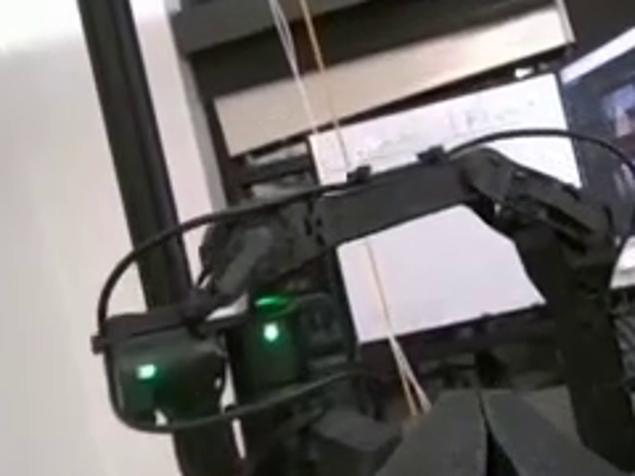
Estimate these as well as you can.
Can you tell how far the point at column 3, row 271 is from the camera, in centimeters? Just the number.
296.0
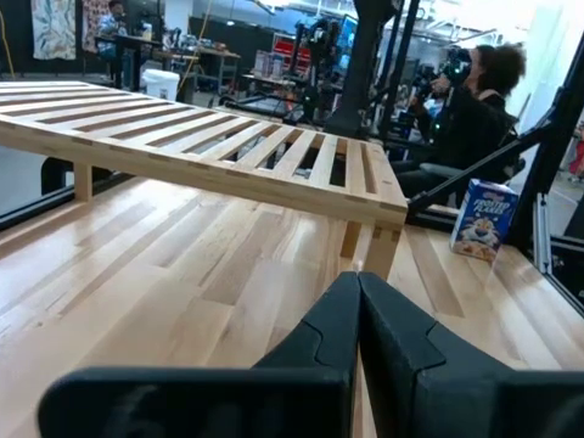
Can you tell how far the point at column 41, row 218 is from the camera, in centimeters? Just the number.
52.5
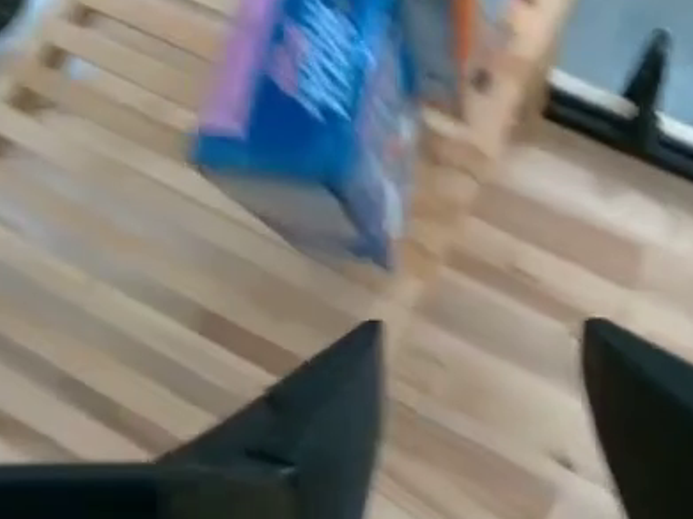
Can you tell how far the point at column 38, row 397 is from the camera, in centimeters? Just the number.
28.6
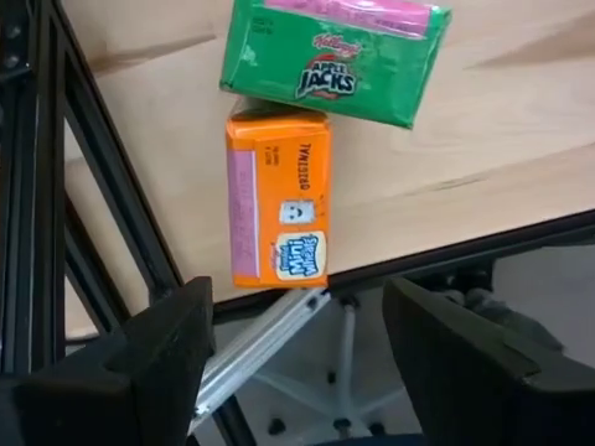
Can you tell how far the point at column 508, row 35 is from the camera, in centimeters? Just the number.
26.1
